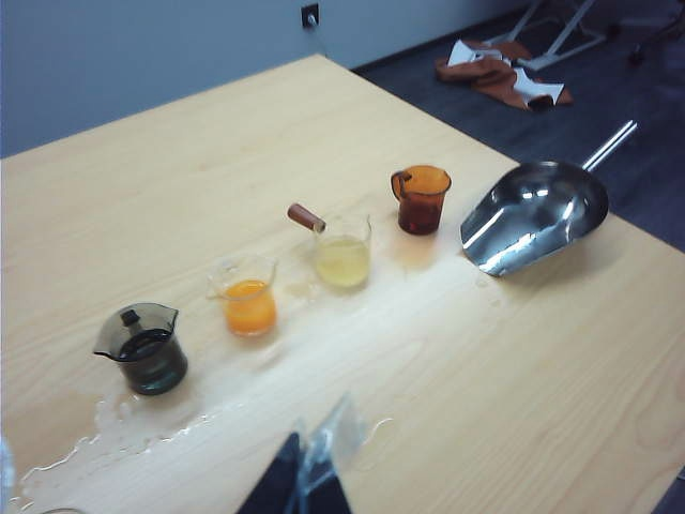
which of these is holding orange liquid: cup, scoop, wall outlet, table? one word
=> Cup
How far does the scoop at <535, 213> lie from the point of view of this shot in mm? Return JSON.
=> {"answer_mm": 558}
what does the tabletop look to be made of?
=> It looks like light wood or a wood-grain laminate.
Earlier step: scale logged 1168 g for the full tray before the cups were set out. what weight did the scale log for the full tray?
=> 1168 g
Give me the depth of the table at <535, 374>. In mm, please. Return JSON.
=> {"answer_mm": 442}
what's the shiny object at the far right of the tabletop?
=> a metal scoop
